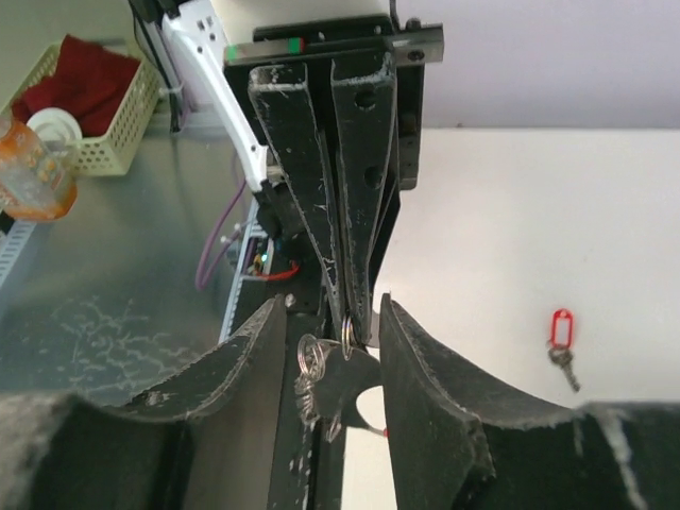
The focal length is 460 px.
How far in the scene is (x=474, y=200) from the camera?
0.663 metres

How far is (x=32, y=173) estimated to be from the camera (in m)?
0.616

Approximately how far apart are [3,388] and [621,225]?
81.7 cm

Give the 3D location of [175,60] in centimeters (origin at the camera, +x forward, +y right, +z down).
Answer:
(74.1, -26.8, -31.8)

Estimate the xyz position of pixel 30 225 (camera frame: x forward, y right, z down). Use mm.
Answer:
(686, -471, -45)

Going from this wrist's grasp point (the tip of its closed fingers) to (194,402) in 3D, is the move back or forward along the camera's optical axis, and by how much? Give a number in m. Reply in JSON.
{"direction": "back", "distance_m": 0.079}

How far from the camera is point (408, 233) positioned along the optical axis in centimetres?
63.9

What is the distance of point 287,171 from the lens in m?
0.179

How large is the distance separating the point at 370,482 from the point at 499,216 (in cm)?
38.8

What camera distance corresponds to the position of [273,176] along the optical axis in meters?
0.493

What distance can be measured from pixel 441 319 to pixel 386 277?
89mm

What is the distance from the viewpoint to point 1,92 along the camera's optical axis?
0.873m

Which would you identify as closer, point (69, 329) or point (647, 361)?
point (647, 361)

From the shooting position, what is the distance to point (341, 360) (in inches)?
8.65

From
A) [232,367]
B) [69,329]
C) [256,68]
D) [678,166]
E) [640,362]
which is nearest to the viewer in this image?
[232,367]

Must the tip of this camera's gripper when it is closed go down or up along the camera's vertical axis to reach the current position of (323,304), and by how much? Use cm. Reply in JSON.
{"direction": "down", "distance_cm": 4.5}

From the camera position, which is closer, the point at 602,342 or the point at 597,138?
the point at 602,342

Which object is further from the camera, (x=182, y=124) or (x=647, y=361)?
(x=182, y=124)

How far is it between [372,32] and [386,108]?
27mm

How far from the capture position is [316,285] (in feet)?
1.949

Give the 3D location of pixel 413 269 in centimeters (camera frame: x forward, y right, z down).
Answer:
(60.6, 9.7, 1.9)

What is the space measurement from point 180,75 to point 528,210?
1.956 ft

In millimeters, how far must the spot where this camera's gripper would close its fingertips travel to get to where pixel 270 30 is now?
98

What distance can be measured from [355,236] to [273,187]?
328 millimetres

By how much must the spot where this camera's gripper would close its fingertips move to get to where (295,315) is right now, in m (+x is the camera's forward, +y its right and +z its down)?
(0.425, -0.052, 0.058)

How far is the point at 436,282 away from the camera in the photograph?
593 millimetres

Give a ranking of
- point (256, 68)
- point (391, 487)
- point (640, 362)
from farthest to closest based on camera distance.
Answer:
point (640, 362) > point (391, 487) > point (256, 68)
